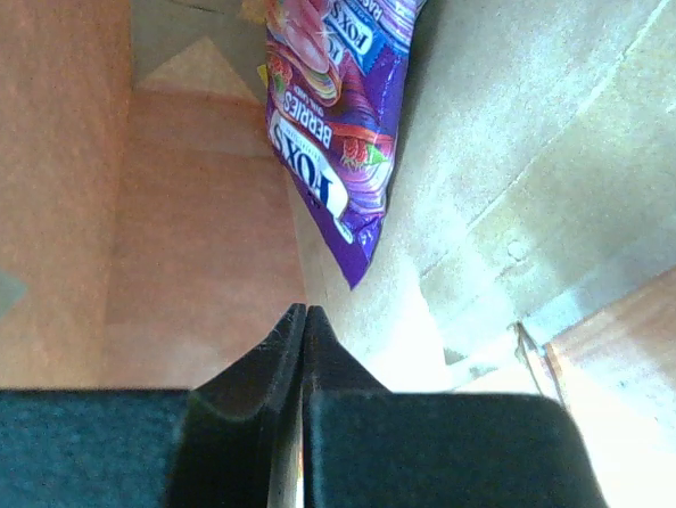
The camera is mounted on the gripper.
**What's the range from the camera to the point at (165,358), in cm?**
23.2 cm.

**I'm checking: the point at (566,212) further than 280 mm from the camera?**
No.

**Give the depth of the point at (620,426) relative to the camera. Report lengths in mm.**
123 mm.

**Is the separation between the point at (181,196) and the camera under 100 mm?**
No.

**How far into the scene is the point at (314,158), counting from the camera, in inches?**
9.6 in.

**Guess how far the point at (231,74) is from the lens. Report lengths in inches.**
13.1 in.

